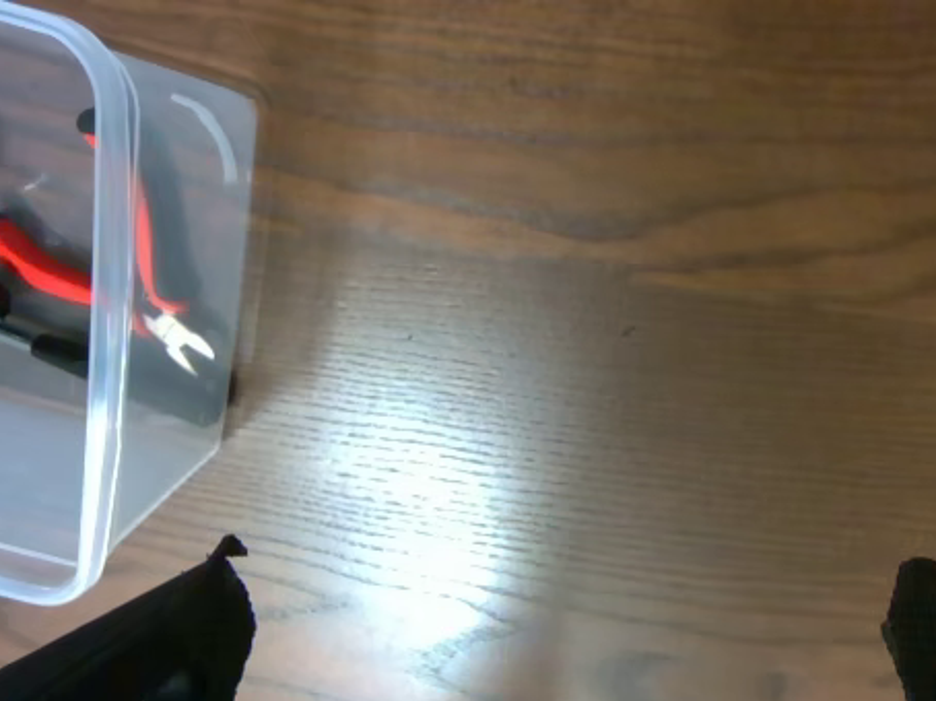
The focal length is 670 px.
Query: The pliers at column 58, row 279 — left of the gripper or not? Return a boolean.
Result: True
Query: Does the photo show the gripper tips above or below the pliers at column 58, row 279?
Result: Below.
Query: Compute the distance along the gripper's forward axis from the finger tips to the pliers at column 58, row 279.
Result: Roughly 20.0 cm.
